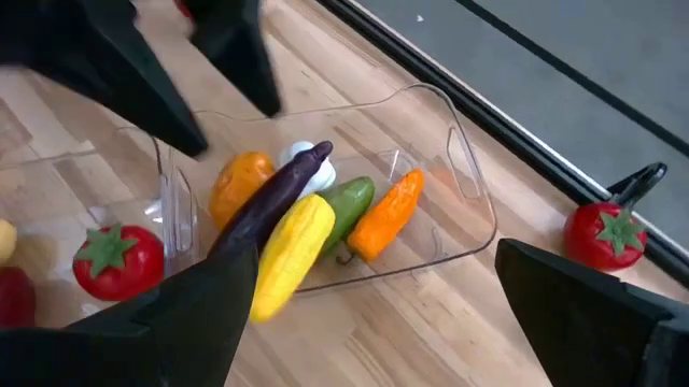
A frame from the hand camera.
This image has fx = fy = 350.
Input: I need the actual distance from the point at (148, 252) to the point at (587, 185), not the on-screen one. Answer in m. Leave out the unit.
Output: 0.467
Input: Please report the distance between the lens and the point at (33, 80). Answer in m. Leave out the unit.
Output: 0.435
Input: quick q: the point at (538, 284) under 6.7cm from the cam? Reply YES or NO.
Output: NO.
